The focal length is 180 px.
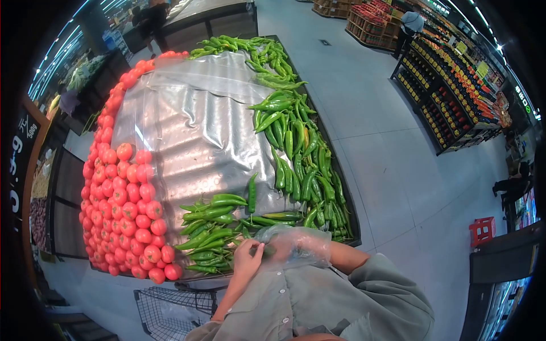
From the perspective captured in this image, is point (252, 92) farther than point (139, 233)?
Yes

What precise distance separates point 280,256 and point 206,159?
39.7 centimetres

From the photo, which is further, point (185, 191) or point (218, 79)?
point (218, 79)

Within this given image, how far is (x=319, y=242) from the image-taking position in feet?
1.292

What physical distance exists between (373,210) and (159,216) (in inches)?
70.08

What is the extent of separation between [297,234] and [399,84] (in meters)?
3.226

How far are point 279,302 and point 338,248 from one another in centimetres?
21.2

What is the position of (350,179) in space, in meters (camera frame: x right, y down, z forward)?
(0.745, 0.019, 1.744)

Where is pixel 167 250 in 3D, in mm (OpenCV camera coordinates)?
(-408, 263, 501)

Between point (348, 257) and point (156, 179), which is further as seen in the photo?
point (156, 179)

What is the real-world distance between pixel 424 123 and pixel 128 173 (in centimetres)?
321.1

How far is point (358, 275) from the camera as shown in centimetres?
34.5

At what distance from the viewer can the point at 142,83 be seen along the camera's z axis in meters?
0.470

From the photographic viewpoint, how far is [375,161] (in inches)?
68.00

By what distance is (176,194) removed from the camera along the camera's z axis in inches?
22.13

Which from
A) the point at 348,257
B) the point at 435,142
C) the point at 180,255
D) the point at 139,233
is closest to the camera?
the point at 348,257

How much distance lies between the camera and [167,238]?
0.564m

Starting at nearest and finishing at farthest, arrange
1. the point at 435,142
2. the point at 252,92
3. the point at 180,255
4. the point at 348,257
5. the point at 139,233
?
the point at 348,257
the point at 139,233
the point at 180,255
the point at 252,92
the point at 435,142

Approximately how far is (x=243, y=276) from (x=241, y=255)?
6.4 cm

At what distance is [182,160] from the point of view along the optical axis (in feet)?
1.813

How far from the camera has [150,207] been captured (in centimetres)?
49.8

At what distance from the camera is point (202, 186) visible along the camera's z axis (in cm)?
57.1

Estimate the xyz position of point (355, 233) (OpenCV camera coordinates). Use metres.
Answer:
(0.299, 0.222, 0.625)
